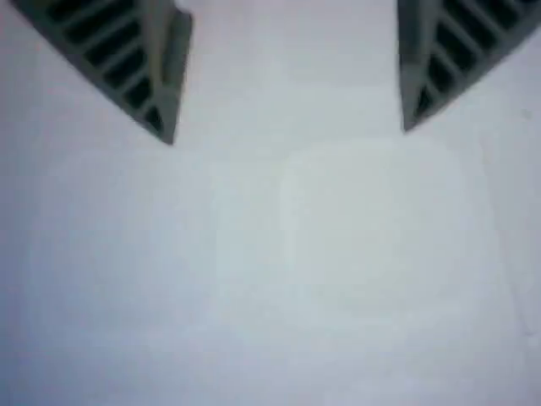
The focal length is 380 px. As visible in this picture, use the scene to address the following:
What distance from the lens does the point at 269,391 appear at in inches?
11.14

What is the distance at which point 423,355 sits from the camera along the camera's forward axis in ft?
0.893

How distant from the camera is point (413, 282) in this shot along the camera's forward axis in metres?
0.256

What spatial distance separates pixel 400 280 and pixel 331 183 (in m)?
0.082

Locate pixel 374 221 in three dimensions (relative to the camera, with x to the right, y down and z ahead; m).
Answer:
(0.066, 0.012, 0.244)

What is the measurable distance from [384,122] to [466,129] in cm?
4.9

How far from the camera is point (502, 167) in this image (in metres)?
0.233

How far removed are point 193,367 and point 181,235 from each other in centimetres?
10.2

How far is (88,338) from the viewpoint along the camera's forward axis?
0.273 meters

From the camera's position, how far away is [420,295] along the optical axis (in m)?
0.258

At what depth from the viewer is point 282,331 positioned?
0.269 meters

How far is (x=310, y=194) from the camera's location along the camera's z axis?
240 millimetres

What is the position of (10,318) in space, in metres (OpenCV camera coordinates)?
(-0.183, 0.081, 0.270)

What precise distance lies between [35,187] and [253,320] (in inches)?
6.53

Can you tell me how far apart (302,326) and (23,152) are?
0.213m

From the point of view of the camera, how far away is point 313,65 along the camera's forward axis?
0.716ft

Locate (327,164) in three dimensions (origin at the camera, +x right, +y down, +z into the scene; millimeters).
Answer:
(35, -24, 234)

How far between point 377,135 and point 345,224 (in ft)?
0.193
